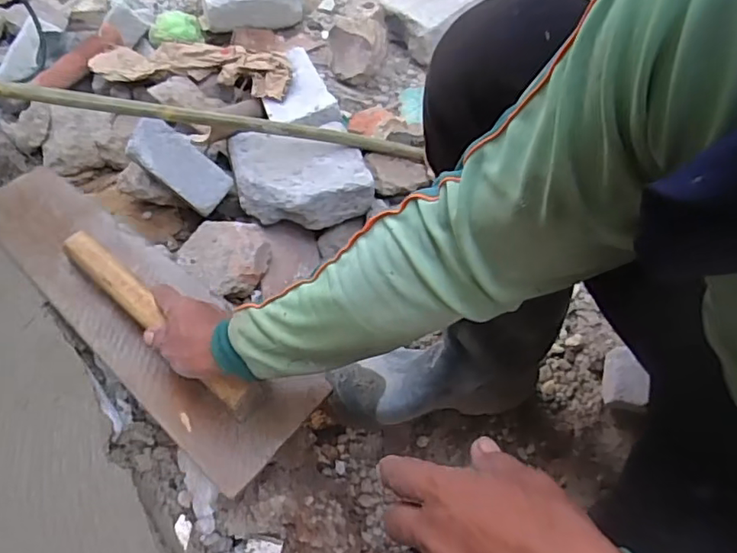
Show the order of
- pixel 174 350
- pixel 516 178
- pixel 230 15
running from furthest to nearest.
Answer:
pixel 230 15 > pixel 174 350 > pixel 516 178

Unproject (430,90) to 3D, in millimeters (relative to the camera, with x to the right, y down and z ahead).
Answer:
(49, -146, 438)

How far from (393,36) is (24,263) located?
83.6cm

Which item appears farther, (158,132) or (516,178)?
(158,132)

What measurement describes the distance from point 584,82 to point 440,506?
22.6cm

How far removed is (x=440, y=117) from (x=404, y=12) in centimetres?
75.0

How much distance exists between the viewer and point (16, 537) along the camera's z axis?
0.553 metres

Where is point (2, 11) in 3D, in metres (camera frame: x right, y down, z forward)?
(-0.833, -0.603, 1.274)

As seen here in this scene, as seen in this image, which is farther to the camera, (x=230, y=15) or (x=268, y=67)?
(x=230, y=15)

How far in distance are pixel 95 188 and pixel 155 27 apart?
0.423 meters

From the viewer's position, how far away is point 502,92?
1.446 feet

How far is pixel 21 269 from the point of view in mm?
706

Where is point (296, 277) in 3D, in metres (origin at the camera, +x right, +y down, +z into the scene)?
(-0.111, 0.001, 0.862)

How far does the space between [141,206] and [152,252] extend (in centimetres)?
27.5

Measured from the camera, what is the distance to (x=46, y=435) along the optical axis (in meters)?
0.595

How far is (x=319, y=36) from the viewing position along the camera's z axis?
3.905 feet

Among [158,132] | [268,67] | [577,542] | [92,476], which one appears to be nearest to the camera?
[577,542]

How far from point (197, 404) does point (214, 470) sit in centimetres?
7.1

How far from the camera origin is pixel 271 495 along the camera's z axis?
0.603 m

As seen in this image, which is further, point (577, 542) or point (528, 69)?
point (528, 69)

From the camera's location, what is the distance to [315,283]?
1.512ft

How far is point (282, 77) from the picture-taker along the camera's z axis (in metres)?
0.981

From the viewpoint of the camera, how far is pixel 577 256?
336 mm
